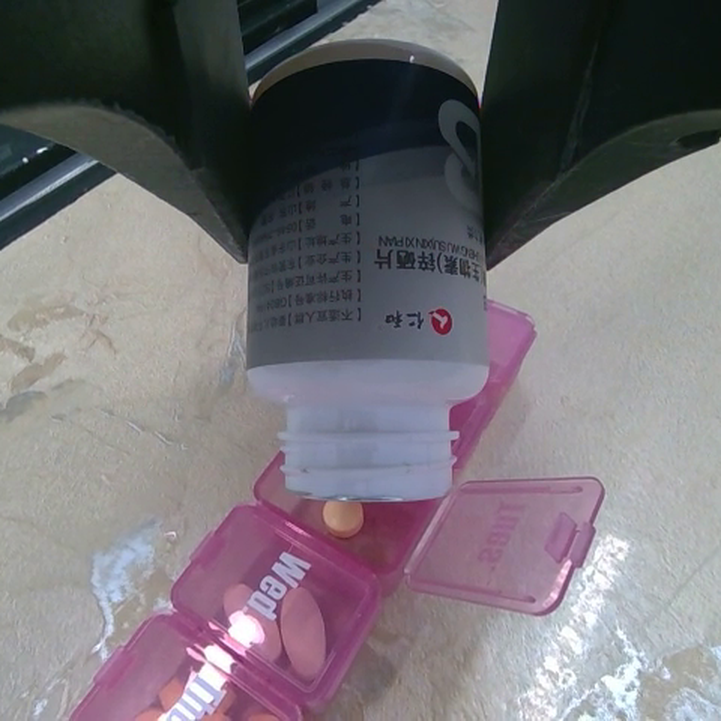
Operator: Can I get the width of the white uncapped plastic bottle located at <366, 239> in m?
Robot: 0.047 m
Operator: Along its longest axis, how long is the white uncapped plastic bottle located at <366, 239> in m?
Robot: 0.085 m
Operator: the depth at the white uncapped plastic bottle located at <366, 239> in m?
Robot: 0.103 m
